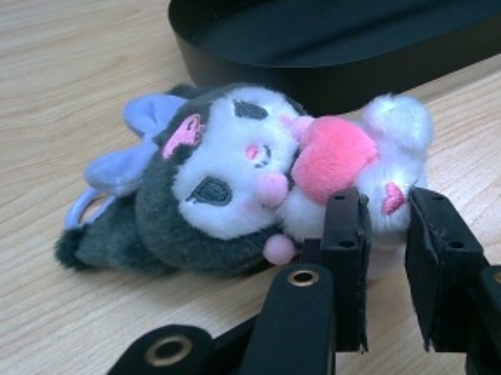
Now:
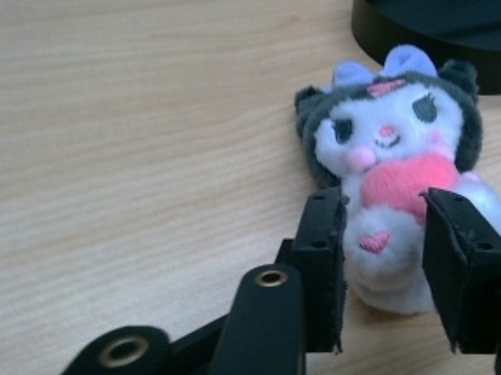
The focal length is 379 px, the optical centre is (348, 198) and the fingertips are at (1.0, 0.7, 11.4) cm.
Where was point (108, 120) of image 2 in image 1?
out of view
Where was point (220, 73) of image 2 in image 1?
[11, 144]
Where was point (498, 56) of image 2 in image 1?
[332, 71]
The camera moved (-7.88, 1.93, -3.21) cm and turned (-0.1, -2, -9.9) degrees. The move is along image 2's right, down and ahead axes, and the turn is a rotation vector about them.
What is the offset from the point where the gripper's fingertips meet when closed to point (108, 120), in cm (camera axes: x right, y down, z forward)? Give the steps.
Same point in image 1: out of view, so can't triangulate
Estimated depth ~ 19.4 cm
Right of the camera = (x - centre x) * depth / focal length = (108 - 348) * 19.4 / 379 = -12.3 cm
Down from the camera = (y - centre y) * depth / focal length = (120 - 198) * 19.4 / 379 = -4.0 cm
Offset = (right, down, depth) - fingertips = (-12.3, -4.0, 19.4) - (1.0, 0.7, 11.4) = (-13.3, -4.7, 8.0) cm
Would closing now pinch that exact spot? no
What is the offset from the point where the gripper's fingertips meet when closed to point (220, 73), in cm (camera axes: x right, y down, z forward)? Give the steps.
Same point in image 1: (11, 144)
Lens distortion: small
With the camera's turn undone = (11, 144) rotated by (0.1, 2, 9.9) degrees = (48, 91)
Disparity in x = 48 - 220 = -172 px
Pixels from centre = 48 - 348 = -300 px
Depth = (focal length * move right - pixels from centre * move ahead) / disparity = (379 * (-7.88) - (-300) * (-3.21)) / (-172) = (-2986.52 - 963) / (-172) = -3949.52 / (-172) = 23.0 cm
Right of the camera = (x - centre x) * depth / focal length = (220 - 348) * 23.0 / 379 = -7.8 cm
Down from the camera = (y - centre y) * depth / focal length = (73 - 198) * 23.0 / 379 = -7.6 cm
Offset = (right, down, depth) - fingertips = (-7.8, -7.6, 23.0) - (1.0, 0.7, 11.4) = (-8.8, -8.3, 11.6) cm
Would closing now pinch that exact spot? no
